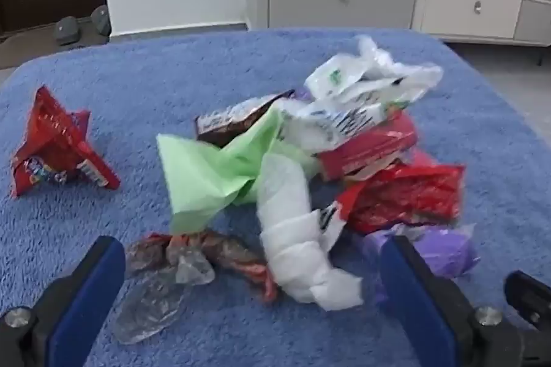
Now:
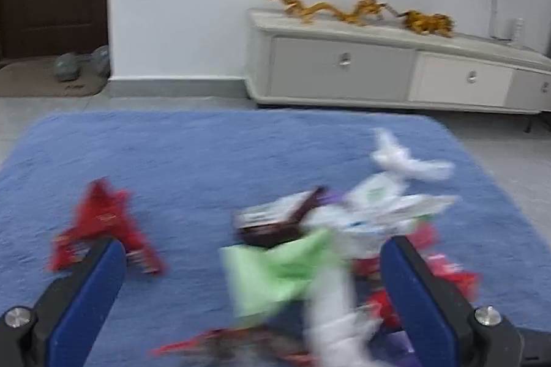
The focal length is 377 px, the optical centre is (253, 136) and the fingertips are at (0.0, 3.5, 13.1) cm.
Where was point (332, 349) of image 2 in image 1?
[286, 255]
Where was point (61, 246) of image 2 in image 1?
[17, 166]
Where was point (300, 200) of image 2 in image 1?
[265, 101]
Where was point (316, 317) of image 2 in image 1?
[268, 216]
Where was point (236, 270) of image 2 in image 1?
[171, 157]
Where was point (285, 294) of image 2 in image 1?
[233, 190]
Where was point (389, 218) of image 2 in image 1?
[350, 104]
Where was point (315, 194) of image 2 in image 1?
[282, 95]
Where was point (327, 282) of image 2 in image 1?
[278, 174]
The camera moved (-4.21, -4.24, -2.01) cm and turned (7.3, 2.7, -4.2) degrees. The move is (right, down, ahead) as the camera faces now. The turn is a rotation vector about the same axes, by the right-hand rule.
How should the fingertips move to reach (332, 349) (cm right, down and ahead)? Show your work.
Same point in image 1: (286, 255)
Lens distortion: too large to triangulate
Depth ≈ 18.7 cm
Right of the camera ≈ 4.5 cm
Down from the camera ≈ 12.2 cm
From the fingertips = (right, down, depth) - fingertips = (4.5, 12.2, 18.7) - (0.0, 3.5, 13.1) = (4.5, 8.7, 5.6) cm
Between the fingers? no
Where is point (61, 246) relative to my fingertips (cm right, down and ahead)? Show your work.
Same point in image 1: (17, 166)
Lens distortion: too large to triangulate
Depth ≈ 24.1 cm
Right of the camera ≈ -14.1 cm
Down from the camera ≈ 8.0 cm
From the fingertips = (right, down, depth) - fingertips = (-14.1, 8.0, 24.1) - (0.0, 3.5, 13.1) = (-14.1, 4.5, 11.0) cm
Between the fingers? no
